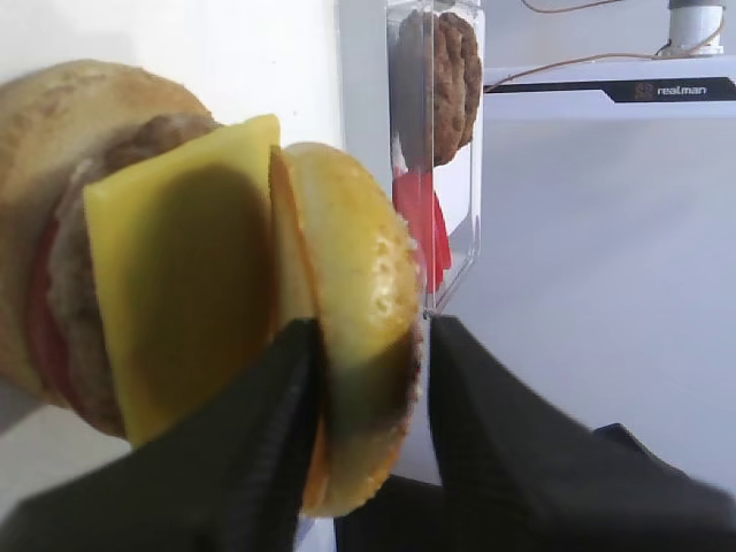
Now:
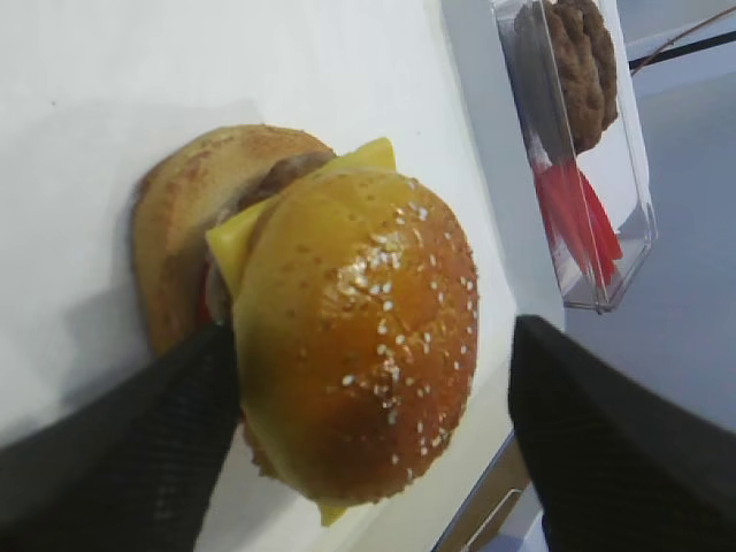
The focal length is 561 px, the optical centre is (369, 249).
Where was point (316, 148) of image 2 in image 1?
[196, 109]
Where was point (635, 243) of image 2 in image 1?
[461, 256]
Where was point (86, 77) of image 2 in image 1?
out of view
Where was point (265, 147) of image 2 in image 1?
[139, 96]
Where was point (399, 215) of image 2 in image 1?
moved
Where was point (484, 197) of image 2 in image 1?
hidden
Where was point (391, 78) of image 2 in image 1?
[278, 50]
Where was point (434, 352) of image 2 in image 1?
moved
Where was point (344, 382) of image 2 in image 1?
moved
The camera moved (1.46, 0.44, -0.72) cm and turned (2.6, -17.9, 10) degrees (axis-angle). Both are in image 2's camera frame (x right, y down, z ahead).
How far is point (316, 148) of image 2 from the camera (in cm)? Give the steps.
Match in image 1: (196, 109)
Lens distortion: small
With the camera's turn undone = (196, 109) rotated by (-2.6, 17.9, -10) degrees = (358, 157)
Parallax in x = 358 - 316 = 42 px
Pixels from centre = 358 - 369 = -11 px
Depth = (focal length × move right - pixels from centre × move ahead) / parallax = (561 × 1.46 - (-11) × (-0.72)) / 42 = (819.06 - 7.92) / 42 = 811.14 / 42 = 19.3 cm
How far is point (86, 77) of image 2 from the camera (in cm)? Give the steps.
Match in image 1: out of view, so can't triangulate
Depth ≈ 15.3 cm
